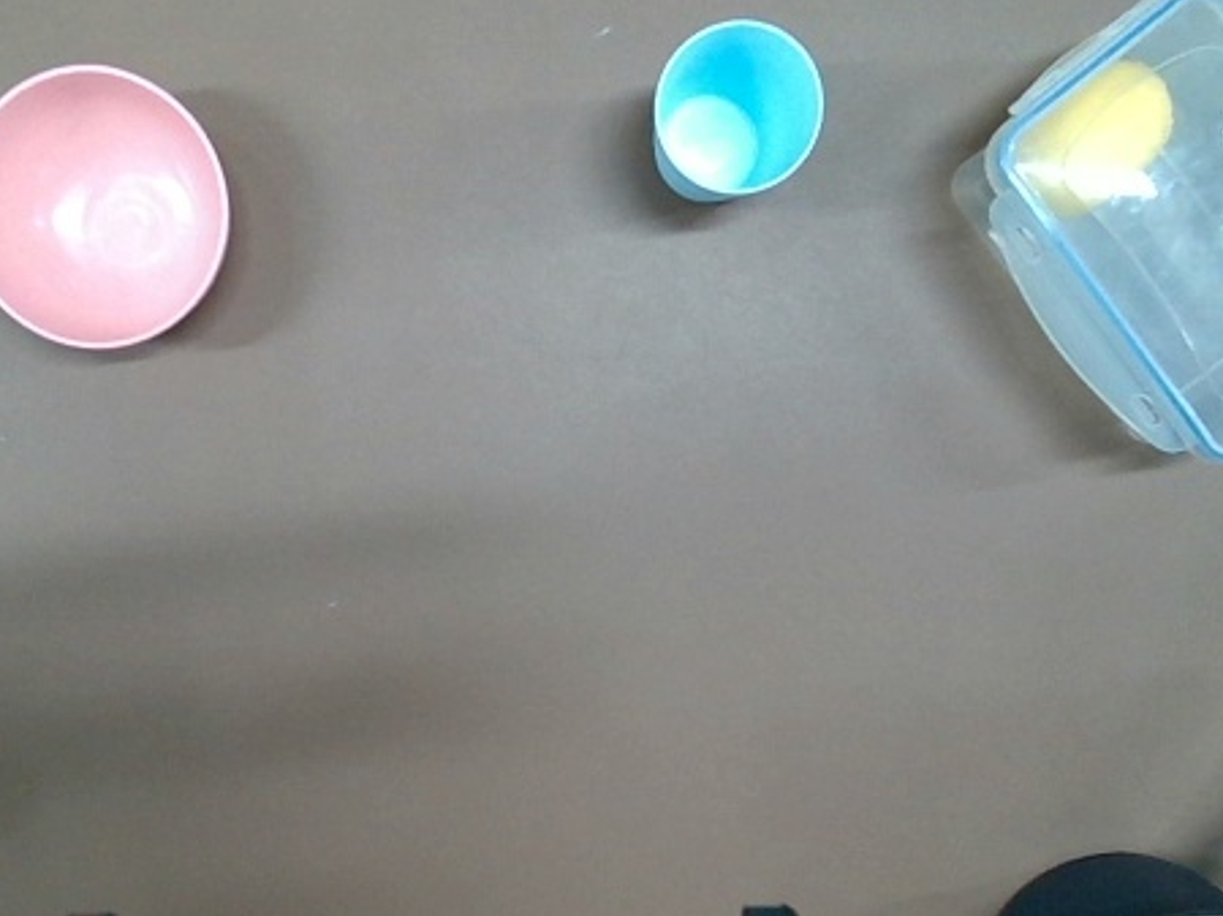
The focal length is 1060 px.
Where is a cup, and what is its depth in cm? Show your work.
Location: (737, 107)
Edge pixels: (739, 20), (739, 194)
Size in pixels = 194 - 20 = 174 px
True size ≈ 8.8 cm
Distance from the camera = focal length * true size / size in pixels = 1060 * 8.8 / 174 = 53.6 cm
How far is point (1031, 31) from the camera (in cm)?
54.1
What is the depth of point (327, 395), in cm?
57.5
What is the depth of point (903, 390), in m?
0.570
